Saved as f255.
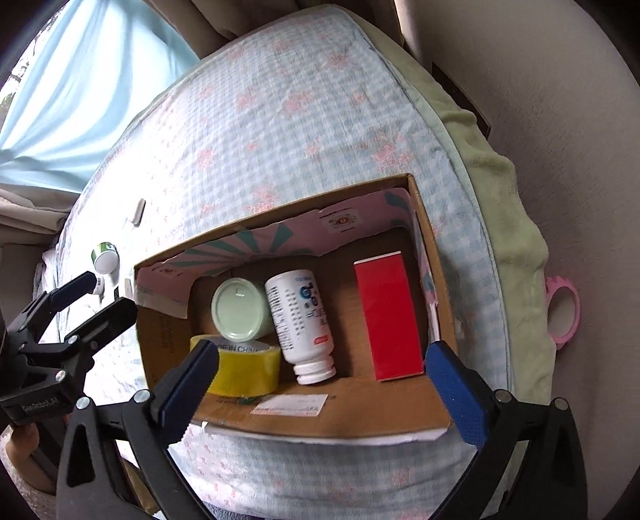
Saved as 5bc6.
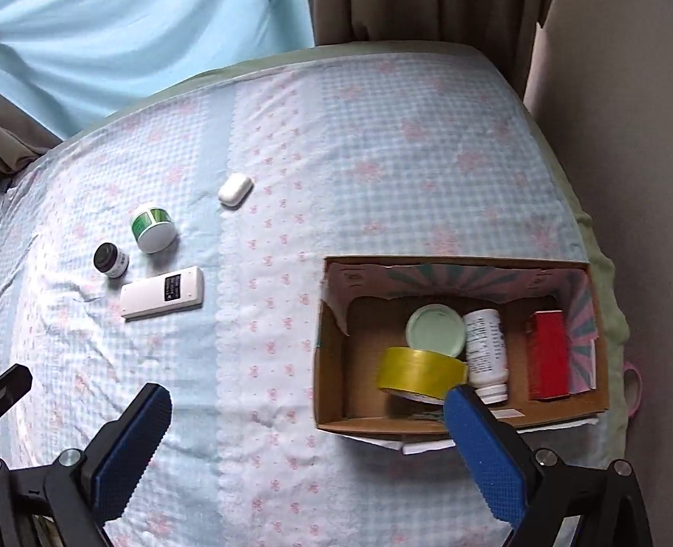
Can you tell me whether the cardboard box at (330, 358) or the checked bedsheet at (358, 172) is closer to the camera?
Comparing how far the cardboard box at (330, 358) and the checked bedsheet at (358, 172) are from the camera, the nearer is the cardboard box.

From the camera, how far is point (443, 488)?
Along the camera's viewing axis, point (443, 488) is 30.9 centimetres out.

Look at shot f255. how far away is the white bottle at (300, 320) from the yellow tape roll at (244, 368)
Measured point to point, the yellow tape roll at (244, 368) and the white bottle at (300, 320) are 6.9 centimetres apart.

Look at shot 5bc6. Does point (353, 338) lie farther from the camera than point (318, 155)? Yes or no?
no

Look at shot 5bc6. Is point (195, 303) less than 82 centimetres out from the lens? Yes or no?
yes

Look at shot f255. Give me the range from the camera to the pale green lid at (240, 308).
Seen from the camera, the pale green lid at (240, 308) lies at a depth of 24.7 centimetres.

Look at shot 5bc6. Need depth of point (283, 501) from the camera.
The camera sees point (283, 501) at a depth of 32.6 centimetres.

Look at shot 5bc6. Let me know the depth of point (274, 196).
Seen from the camera, point (274, 196) lies at a depth of 49.3 centimetres.

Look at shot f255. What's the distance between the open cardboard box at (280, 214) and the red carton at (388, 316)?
Straight-line distance, the open cardboard box at (280, 214) to the red carton at (388, 316): 11.7 centimetres.

